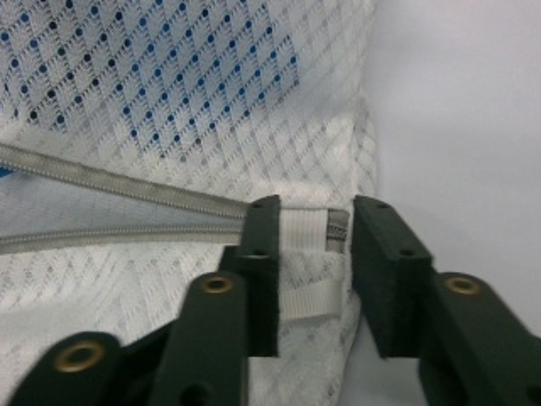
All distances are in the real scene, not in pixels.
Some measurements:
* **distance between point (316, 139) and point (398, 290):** 8 cm
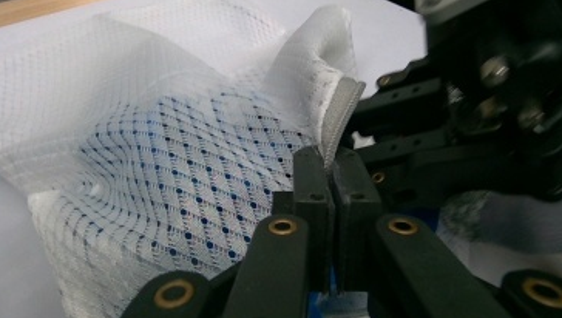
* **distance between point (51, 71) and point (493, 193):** 31 cm
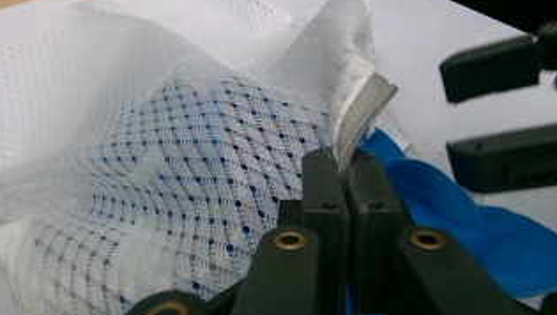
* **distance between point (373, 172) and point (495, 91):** 12 cm
